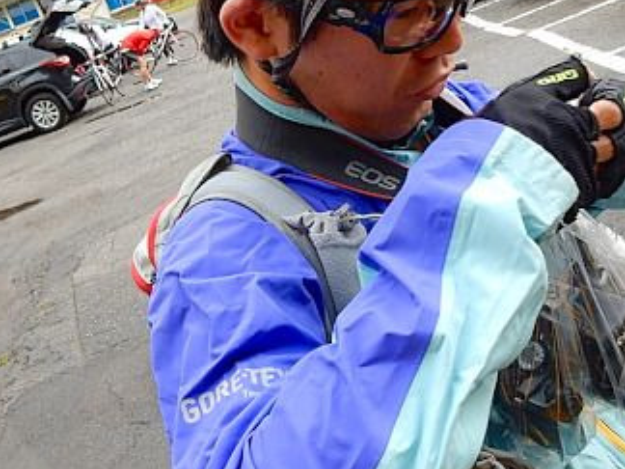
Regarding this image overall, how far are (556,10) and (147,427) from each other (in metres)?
7.11

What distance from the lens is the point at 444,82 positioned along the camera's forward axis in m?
1.22

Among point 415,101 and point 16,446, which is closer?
point 415,101

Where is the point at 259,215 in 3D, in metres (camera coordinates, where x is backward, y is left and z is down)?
(-1.08, 0.06, -0.02)

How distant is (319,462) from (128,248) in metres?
7.00

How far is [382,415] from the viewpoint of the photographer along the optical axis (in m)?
0.82

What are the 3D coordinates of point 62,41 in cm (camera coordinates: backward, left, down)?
(-1684, 463, -360)

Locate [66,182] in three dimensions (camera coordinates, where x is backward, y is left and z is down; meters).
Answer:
(-11.18, 2.99, -0.65)

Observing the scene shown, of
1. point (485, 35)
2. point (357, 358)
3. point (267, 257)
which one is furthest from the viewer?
point (485, 35)

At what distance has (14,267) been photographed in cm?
845

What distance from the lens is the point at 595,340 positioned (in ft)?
3.88

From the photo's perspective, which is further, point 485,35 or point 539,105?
point 485,35

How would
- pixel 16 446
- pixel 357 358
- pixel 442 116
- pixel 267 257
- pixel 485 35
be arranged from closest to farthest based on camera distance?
pixel 357 358
pixel 267 257
pixel 442 116
pixel 16 446
pixel 485 35

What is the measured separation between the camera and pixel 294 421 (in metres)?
0.86

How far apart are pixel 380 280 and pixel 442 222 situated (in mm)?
83

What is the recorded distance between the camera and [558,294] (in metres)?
1.13

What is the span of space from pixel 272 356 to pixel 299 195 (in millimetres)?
275

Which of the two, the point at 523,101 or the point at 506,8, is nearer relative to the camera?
the point at 523,101

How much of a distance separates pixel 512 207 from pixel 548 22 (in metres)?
9.03

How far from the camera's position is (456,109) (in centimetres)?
136

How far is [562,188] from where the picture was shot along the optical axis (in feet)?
3.01

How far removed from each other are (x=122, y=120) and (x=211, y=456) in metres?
13.7

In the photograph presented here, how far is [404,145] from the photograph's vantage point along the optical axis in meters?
1.30
